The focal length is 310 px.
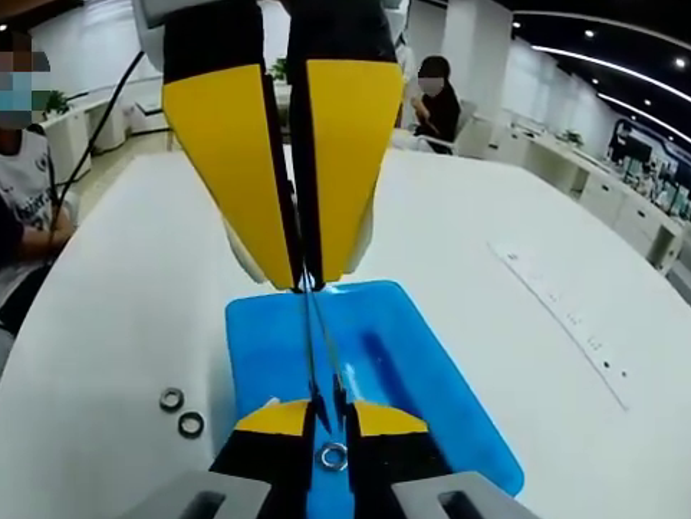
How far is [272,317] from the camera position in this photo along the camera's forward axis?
192 millimetres

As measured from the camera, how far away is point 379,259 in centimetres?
33.3

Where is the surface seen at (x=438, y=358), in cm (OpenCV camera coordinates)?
(5.6, 5.9, 16.8)

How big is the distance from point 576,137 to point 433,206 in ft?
18.756

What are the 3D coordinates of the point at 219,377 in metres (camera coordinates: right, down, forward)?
(-0.088, 0.082, 0.188)

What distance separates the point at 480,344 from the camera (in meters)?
0.246

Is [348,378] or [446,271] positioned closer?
[348,378]

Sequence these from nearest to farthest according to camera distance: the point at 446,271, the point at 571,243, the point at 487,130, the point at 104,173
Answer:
the point at 446,271 → the point at 571,243 → the point at 104,173 → the point at 487,130

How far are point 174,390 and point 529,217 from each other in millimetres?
623

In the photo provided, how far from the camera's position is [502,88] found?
3567 millimetres

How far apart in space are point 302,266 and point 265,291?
0.702ft

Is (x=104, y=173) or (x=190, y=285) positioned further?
(x=104, y=173)

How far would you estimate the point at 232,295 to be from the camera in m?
0.256

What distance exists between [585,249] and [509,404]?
1.494 feet

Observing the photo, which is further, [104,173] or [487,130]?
[487,130]

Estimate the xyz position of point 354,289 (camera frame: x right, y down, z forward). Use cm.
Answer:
(0.6, 2.1, 20.8)

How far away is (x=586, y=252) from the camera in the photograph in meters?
0.452

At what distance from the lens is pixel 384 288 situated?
0.214 meters

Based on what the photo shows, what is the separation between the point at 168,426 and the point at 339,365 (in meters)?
0.128

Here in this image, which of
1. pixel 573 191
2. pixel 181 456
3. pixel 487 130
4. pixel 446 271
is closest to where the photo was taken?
pixel 181 456

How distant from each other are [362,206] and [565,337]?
1.073 feet

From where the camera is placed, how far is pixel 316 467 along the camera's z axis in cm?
14.6

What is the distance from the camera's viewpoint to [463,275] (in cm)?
32.9
